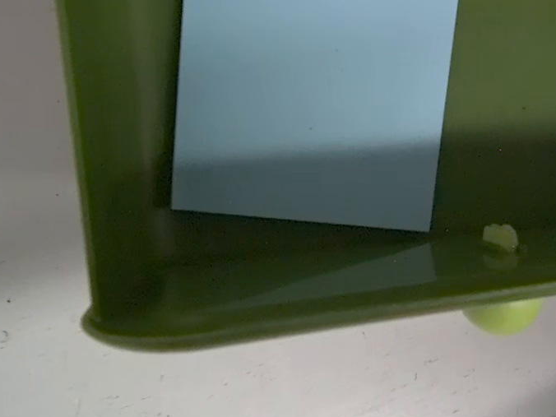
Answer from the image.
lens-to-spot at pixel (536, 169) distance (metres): 0.160
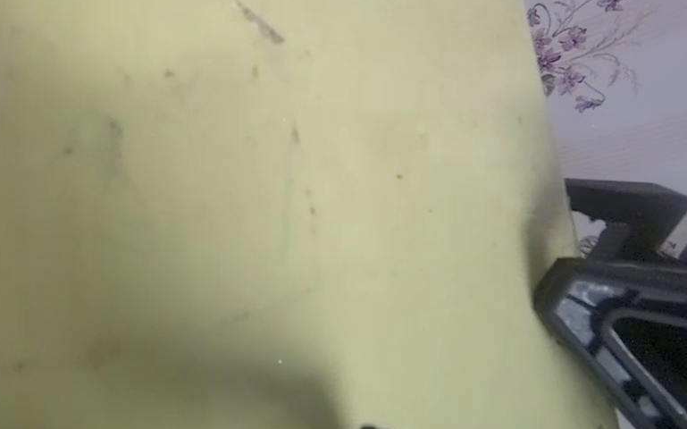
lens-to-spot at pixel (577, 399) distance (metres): 0.208
